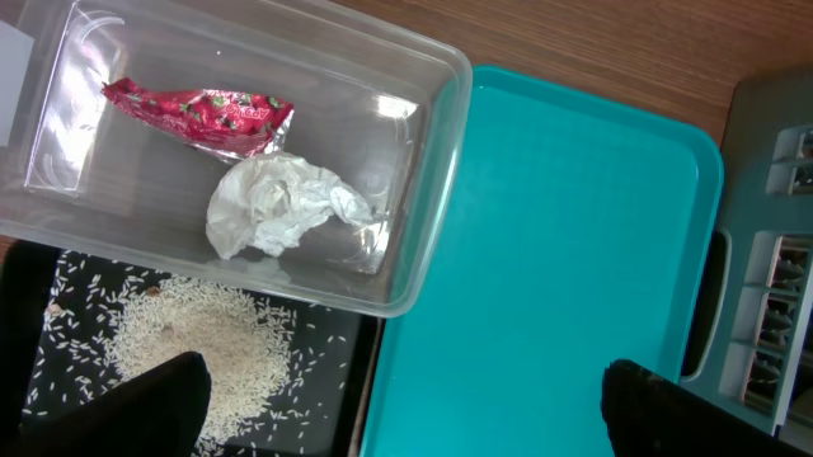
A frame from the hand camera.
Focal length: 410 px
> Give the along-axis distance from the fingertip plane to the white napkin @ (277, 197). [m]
~0.231 m
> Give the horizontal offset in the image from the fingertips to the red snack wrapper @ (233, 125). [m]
Left: 0.139 m
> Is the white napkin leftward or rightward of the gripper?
Left
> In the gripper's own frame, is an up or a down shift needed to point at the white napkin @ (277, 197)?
Down
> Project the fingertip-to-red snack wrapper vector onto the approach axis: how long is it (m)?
~0.259 m
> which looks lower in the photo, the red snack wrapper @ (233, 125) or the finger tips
The finger tips
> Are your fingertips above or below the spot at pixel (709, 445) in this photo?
Above
